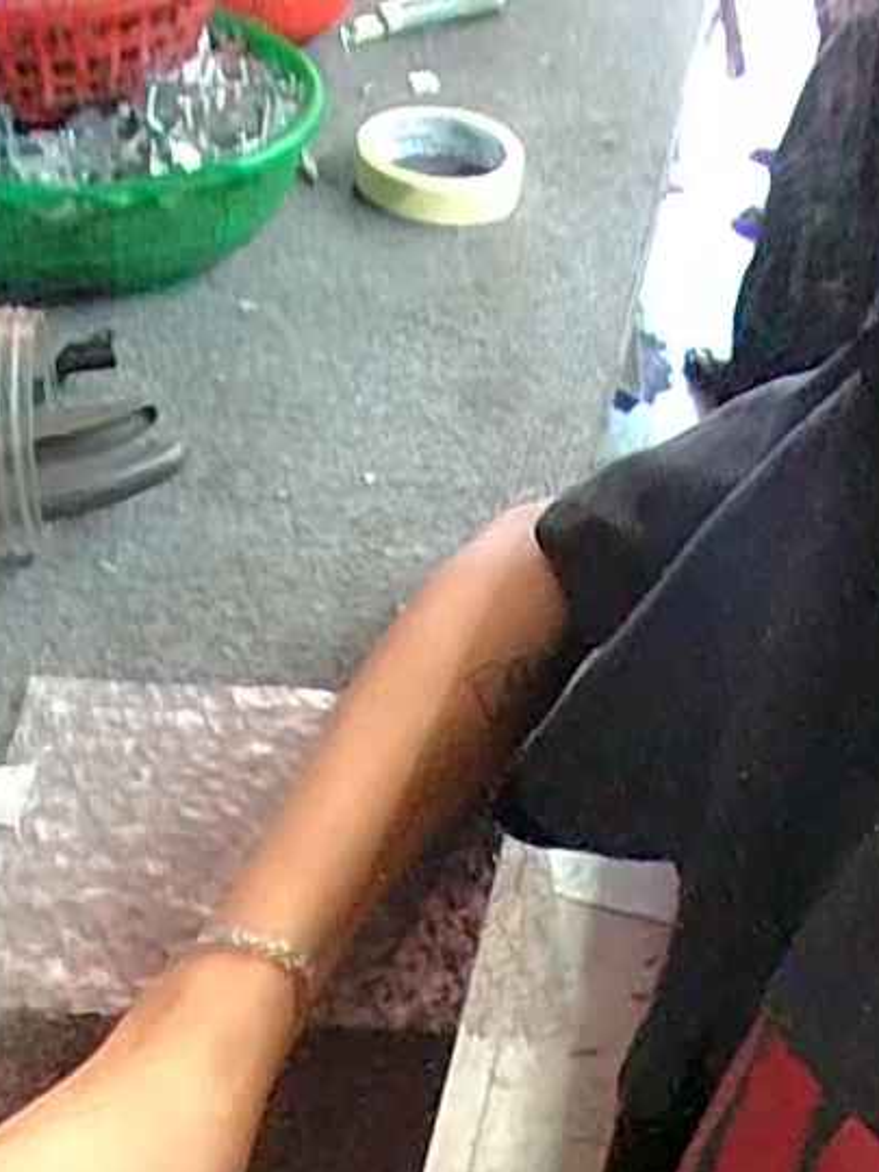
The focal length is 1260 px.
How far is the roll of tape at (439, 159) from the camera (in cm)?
72.9
